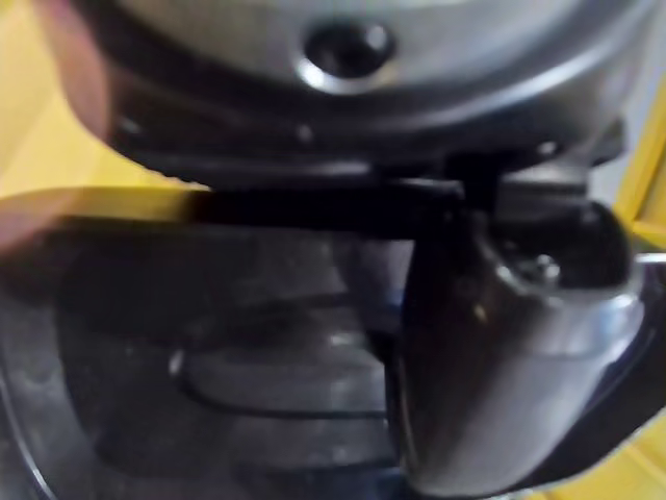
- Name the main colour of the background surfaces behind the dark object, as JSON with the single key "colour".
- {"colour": "yellow"}
- Quick one: depth of pixel (433,454)?
- 7.4 cm
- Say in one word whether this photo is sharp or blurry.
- Blurry
- Of the two, pixel (608,35) and the housing at (209,343), which is closest to the camera?
- pixel (608,35)
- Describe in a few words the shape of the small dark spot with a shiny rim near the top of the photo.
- Round, slightly oval
